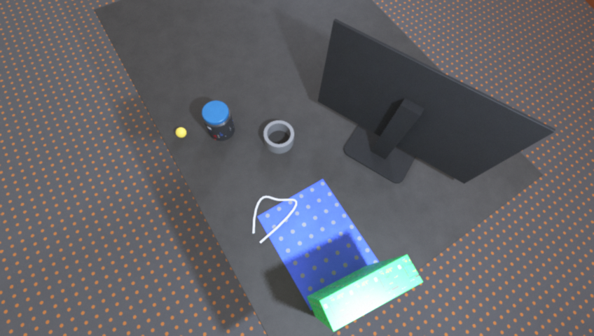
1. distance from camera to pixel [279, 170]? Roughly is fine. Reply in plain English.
96 cm from the camera.
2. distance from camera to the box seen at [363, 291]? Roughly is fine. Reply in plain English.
56 cm from the camera.
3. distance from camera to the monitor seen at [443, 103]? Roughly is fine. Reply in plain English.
70 cm from the camera.
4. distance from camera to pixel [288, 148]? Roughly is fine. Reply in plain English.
97 cm from the camera.
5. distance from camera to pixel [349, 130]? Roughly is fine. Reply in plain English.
103 cm from the camera.
